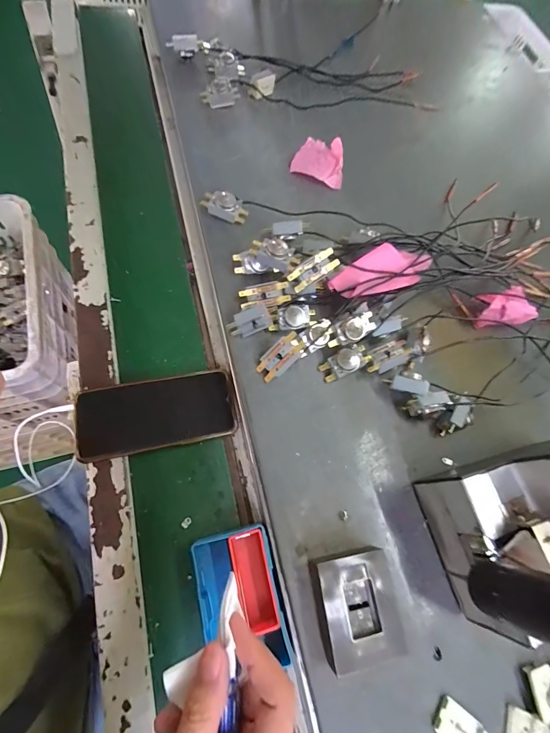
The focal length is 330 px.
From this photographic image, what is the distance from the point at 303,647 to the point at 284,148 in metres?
0.624

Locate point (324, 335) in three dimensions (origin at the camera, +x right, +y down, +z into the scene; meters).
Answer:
(0.056, -0.035, 0.377)

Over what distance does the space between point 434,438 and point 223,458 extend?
0.792 ft

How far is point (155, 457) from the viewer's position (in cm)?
35.5

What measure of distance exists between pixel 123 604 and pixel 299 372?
280 mm

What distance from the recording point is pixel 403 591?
0.317 meters

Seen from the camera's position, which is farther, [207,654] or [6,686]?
[6,686]

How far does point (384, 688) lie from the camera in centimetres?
28.5

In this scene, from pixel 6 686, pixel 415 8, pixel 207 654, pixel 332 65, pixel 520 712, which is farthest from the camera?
pixel 415 8

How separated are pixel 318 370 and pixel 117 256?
0.303 meters

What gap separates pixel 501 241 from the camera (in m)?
0.520

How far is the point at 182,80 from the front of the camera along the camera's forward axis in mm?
561

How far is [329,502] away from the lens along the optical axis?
0.338 m

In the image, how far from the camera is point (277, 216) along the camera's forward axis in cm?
42.5

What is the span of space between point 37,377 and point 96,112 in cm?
61.9

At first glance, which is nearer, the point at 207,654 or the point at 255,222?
the point at 207,654

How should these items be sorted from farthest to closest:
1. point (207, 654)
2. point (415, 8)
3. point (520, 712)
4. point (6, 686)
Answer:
point (415, 8) → point (520, 712) → point (6, 686) → point (207, 654)

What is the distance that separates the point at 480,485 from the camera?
0.287 m

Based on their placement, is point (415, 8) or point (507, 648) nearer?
point (507, 648)

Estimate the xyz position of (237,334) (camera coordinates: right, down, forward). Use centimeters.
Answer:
(-4.3, -3.7, 38.5)

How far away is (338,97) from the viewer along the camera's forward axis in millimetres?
578

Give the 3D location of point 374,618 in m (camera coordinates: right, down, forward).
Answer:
(0.087, 0.220, 0.290)

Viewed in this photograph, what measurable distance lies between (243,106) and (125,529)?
62.5 centimetres
